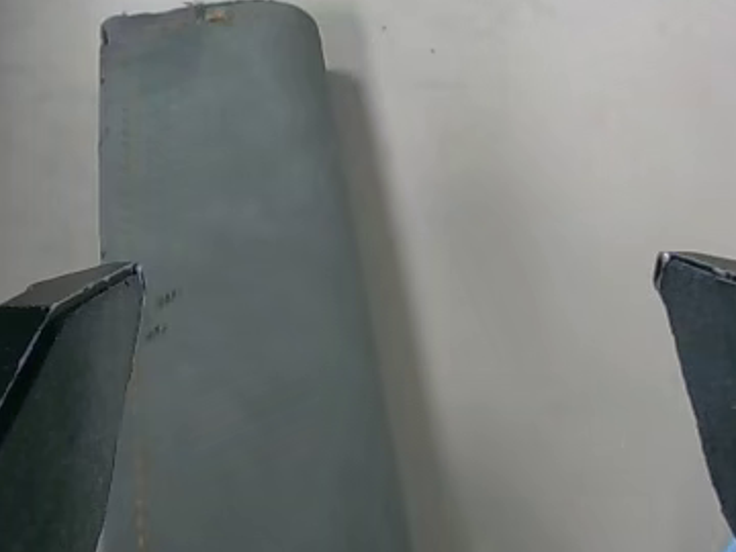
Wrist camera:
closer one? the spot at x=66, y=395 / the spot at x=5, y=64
The spot at x=66, y=395

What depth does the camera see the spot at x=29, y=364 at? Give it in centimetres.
6.8 centimetres

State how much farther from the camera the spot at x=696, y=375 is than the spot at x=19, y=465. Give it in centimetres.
3.4 centimetres

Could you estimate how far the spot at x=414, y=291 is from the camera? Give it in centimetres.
15.9 centimetres

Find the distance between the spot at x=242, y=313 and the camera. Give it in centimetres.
13.6 centimetres

